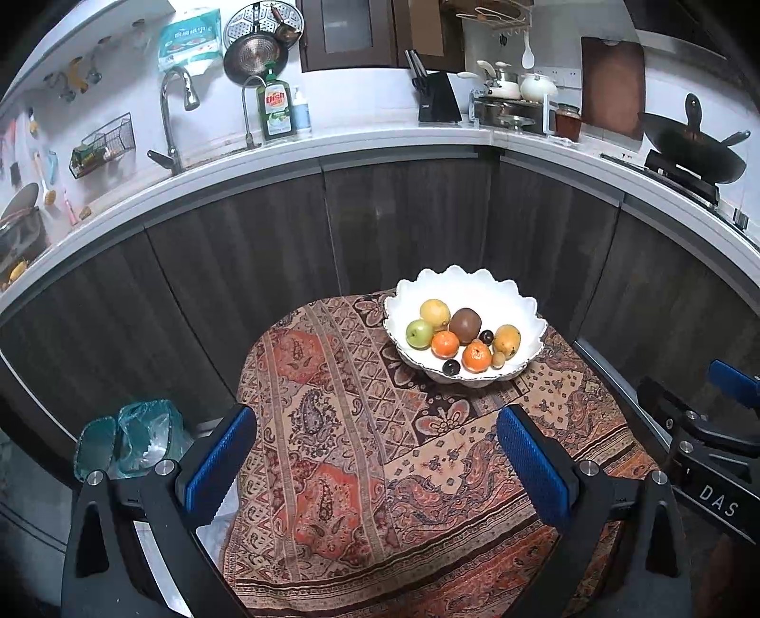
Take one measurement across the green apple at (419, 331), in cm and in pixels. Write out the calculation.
True size ≈ 4.9 cm
Edge pixels: (414, 347), (423, 320)
Size in pixels = √((423 - 414)² + (347 - 320)²) = 28 px
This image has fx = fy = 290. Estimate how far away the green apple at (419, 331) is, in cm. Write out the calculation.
Distance from the camera = focal length × true size / size in pixels = 290 × 4.9 / 28 = 50.8 cm
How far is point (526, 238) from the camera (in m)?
0.63
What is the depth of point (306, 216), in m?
0.58
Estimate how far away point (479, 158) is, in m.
0.63
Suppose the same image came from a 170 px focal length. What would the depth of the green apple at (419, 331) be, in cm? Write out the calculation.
Distance from the camera = focal length × true size / size in pixels = 170 × 4.9 / 28 = 29.8 cm
